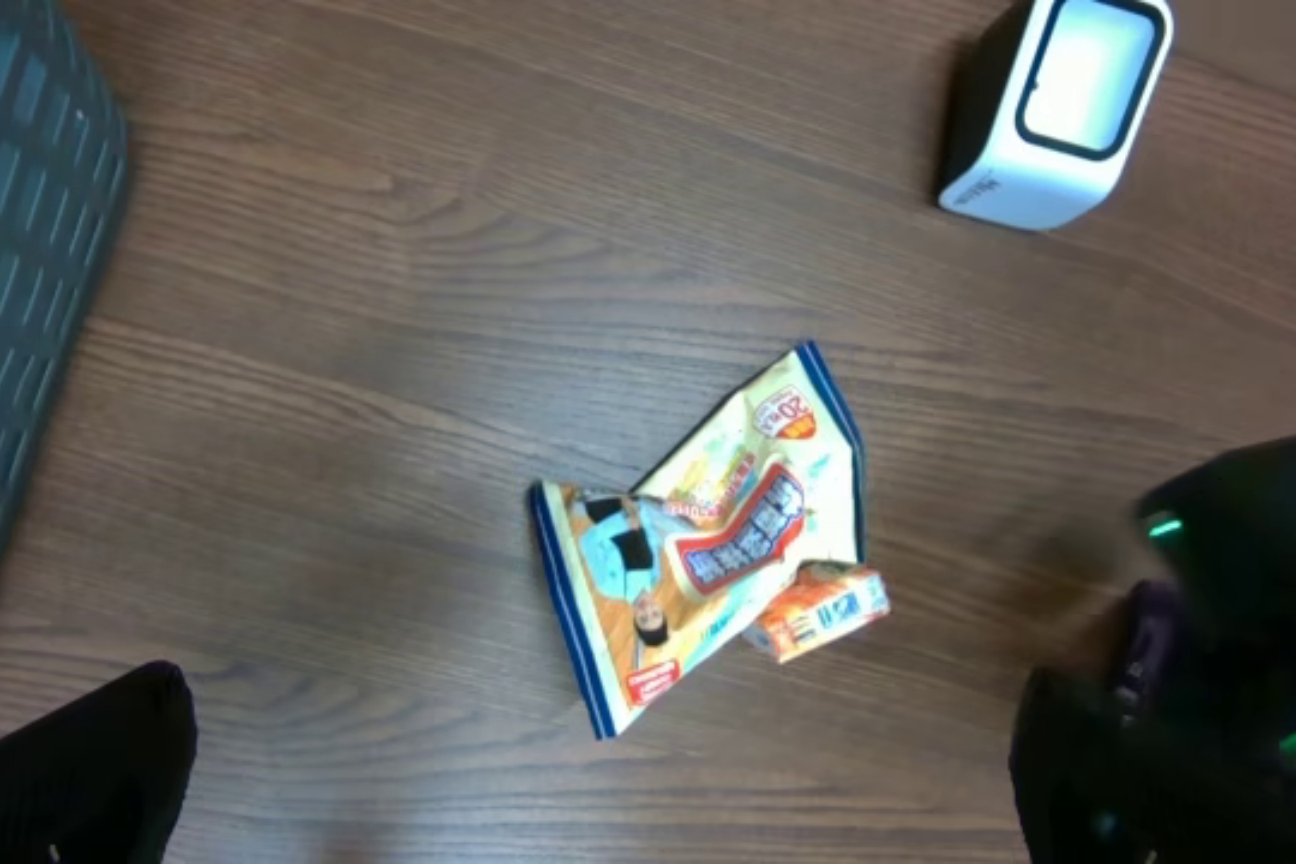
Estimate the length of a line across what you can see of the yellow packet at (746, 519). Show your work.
Real span ≈ 19.7 cm
Edges: (562, 618), (863, 457)
Span in pixels = √((863 − 562)² + (618 − 457)²) = 341 px
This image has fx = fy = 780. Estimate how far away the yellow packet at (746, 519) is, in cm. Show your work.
Depth = focal length × real span / span in pixels = 780 × 19.7 / 341 = 45.1 cm
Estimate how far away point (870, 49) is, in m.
0.503
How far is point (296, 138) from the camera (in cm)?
44.0
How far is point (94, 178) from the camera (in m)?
0.377
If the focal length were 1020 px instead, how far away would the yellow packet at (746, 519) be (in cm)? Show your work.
Depth = focal length × real span / span in pixels = 1020 × 19.7 / 341 = 58.9 cm
